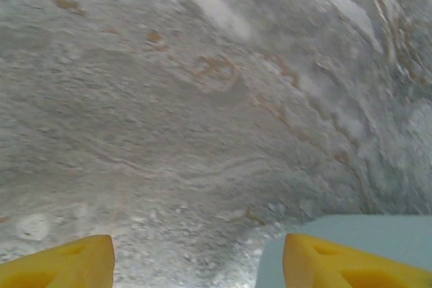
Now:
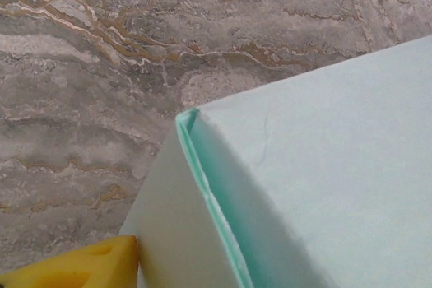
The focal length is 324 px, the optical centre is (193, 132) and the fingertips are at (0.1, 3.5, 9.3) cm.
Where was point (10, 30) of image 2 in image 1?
out of view
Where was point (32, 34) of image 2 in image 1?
[356, 4]
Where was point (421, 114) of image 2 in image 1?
out of view
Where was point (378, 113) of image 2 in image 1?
out of view
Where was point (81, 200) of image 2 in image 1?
[324, 149]
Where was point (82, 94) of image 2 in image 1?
[360, 71]
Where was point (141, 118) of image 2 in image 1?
[382, 114]
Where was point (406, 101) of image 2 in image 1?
out of view
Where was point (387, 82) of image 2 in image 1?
out of view
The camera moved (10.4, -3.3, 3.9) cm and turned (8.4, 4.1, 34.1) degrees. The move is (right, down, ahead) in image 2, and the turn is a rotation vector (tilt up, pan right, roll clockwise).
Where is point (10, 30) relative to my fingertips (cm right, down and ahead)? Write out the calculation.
In image 1: out of view, so can't triangulate
Depth by eye ≈ 14.6 cm
Right of the camera ≈ -8.4 cm
Down from the camera ≈ -4.7 cm
Offset = (right, down, depth) - fingertips = (-8.4, -4.7, 14.6) - (0.1, 3.5, 9.3) = (-8.5, -8.2, 5.3) cm
Between the fingers? no
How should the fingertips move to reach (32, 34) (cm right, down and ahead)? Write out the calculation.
In image 1: (356, 4)
Lens distortion: small
Corrected for the turn = (356, 4) rotated by (-8.4, -4.1, -34.1) degrees = (243, 0)
Parallax in x = 243 - 32 = 211 px
Pixels from centre = 243 - 193 = 50 px
Depth = (focal length × move right - pixels from centre × move ahead) / parallax = (324 × 10.4 - 50 × 3.9) / 211 = (3369.6 - 195) / 211 = 3174.6 / 211 = 15.0 cm
Right of the camera = (x - centre x) × depth / focal length = (32 - 193) × 15.0 / 324 = -7.5 cm
Down from the camera = (y - centre y) × depth / focal length = (34 - 132) × 15.0 / 324 = -4.5 cm
Offset = (right, down, depth) - fingertips = (-7.5, -4.5, 15.0) - (0.1, 3.5, 9.3) = (-7.6, -8.0, 5.7) cm
Between the fingers? no
